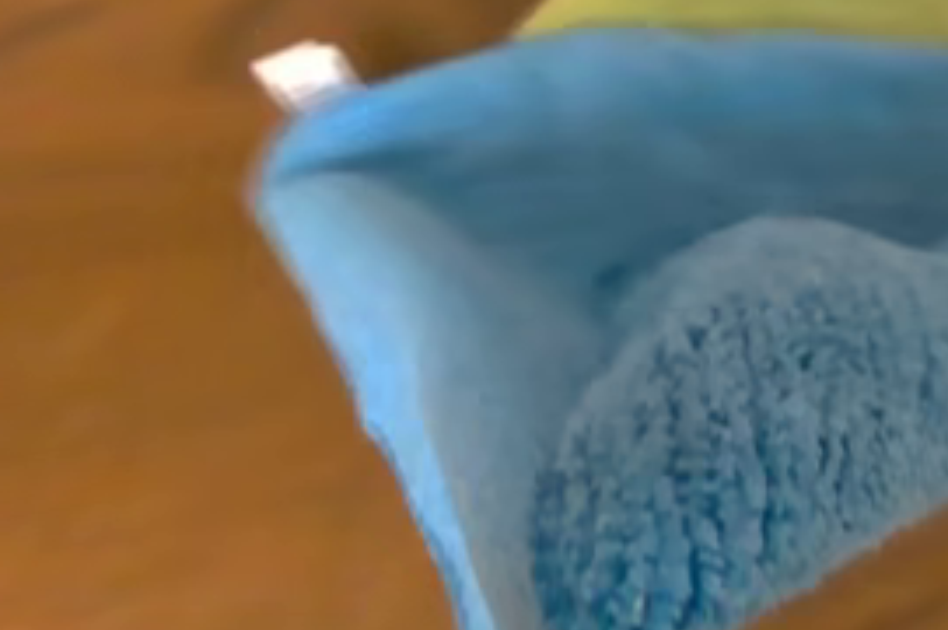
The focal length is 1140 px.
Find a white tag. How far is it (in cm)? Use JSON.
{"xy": [306, 75], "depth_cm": 36.9}
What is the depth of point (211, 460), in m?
0.341
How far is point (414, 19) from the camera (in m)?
0.378
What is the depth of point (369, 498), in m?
0.337
